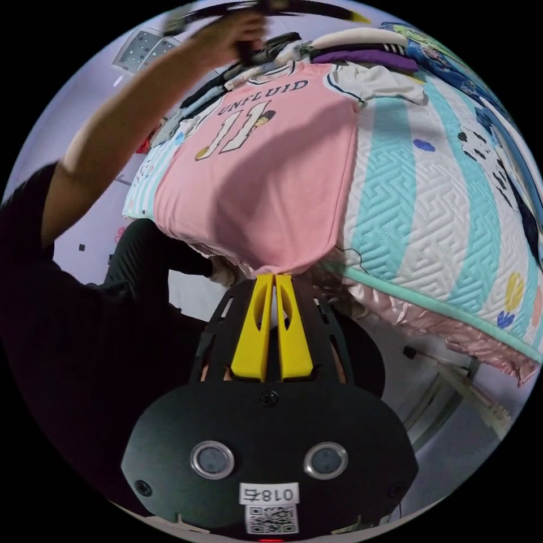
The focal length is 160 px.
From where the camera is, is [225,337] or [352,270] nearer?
[225,337]

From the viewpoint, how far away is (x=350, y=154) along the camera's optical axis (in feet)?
0.411

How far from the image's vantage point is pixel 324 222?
14.3 cm

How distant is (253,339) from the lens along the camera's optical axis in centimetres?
7.0

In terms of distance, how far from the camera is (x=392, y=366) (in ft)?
1.352

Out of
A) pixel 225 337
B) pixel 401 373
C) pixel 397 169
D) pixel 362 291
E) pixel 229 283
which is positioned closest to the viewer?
pixel 225 337

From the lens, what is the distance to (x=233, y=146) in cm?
21.0

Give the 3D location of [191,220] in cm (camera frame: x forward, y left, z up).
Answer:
(26.2, 15.2, 10.2)

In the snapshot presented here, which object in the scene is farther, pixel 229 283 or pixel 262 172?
pixel 229 283

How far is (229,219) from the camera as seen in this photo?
8.00 inches

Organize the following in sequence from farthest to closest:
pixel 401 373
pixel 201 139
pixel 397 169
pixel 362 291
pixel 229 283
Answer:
pixel 229 283 → pixel 401 373 → pixel 201 139 → pixel 362 291 → pixel 397 169

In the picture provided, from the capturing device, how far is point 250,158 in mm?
183

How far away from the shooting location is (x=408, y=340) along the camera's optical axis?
1.323ft

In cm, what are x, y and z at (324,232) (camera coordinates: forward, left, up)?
(14.3, -4.9, 4.1)

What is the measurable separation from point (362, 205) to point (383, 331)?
0.519 metres

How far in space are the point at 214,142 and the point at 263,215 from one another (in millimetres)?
251

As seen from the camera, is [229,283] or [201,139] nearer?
[201,139]

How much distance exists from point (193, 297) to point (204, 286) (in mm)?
113

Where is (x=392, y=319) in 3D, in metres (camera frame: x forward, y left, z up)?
(0.180, -0.166, -0.060)

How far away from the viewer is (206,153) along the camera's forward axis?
0.250 m

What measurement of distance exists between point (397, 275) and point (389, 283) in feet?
0.040

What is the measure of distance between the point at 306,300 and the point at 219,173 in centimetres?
23.8

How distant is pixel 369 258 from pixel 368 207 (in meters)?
0.046
